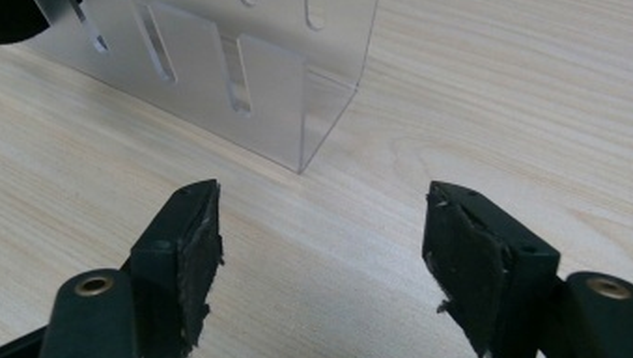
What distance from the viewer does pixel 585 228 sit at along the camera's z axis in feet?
0.60

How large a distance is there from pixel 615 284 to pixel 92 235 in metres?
0.17

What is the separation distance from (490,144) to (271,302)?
0.433 ft

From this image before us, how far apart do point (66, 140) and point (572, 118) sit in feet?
0.84

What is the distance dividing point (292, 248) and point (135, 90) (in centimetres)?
11.5

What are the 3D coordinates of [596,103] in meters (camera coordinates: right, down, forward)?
(0.149, -0.040, 0.227)

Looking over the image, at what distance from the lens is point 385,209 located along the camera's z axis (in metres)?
0.18

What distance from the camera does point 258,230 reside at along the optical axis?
6.77 inches

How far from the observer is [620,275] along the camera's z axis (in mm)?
174

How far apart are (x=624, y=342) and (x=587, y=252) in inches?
5.51

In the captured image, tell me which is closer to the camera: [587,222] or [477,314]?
[477,314]

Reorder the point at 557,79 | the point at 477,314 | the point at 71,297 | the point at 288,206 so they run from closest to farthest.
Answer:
1. the point at 71,297
2. the point at 477,314
3. the point at 288,206
4. the point at 557,79

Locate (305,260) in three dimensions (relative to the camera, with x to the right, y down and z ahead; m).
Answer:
(-0.005, 0.033, 0.166)

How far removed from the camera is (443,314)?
0.16m

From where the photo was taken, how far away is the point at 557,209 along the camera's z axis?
0.19 m

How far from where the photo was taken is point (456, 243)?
8.9cm

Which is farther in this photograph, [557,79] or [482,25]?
[482,25]

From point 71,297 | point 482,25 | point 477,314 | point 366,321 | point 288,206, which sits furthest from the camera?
point 482,25

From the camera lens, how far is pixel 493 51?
0.808 feet

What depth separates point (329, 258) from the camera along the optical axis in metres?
0.17

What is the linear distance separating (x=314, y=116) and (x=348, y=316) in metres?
0.10

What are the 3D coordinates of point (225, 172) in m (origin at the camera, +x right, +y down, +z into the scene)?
(-0.043, -0.003, 0.187)

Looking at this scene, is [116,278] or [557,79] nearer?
[116,278]
